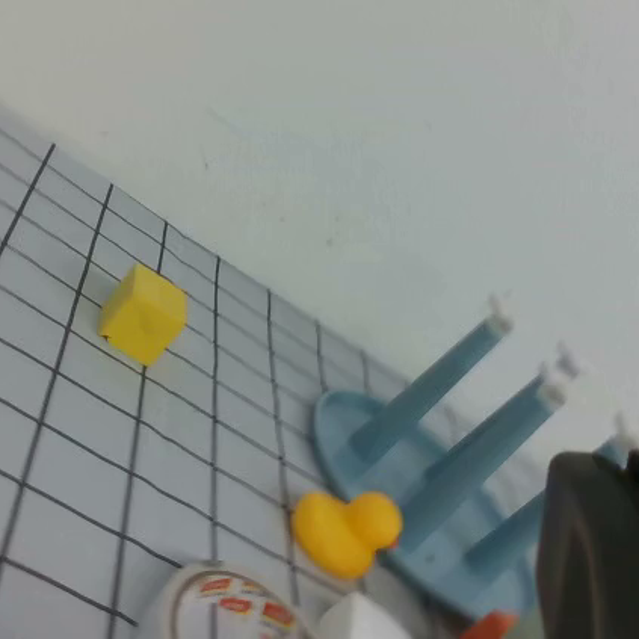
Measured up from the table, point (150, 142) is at 40 millimetres.
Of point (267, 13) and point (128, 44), point (128, 44) is lower.
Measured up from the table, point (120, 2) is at 109 millimetres.
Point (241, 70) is 123 millimetres above the table.
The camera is 258 millimetres above the table.
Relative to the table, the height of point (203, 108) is 84 millimetres.
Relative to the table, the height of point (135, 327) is 19 millimetres.
